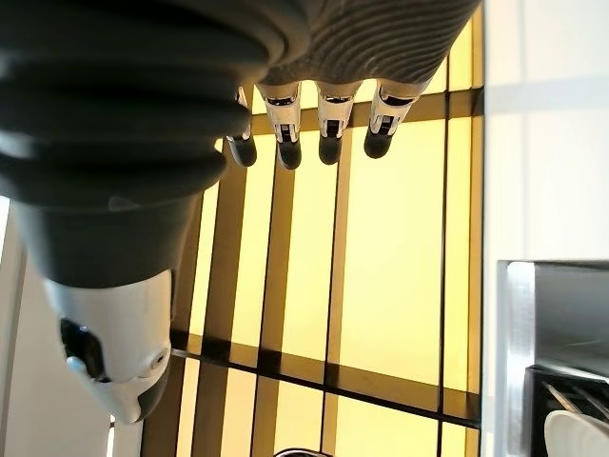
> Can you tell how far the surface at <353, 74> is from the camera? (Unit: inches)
approx. 3.4 in
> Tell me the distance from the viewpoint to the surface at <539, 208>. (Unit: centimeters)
approx. 30.0 cm
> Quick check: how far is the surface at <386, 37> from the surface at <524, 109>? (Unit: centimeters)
approx. 33.4 cm
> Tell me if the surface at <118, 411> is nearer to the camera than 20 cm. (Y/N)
Y
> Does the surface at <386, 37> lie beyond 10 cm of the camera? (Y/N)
N
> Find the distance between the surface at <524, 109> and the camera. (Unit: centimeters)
approx. 31.1 cm
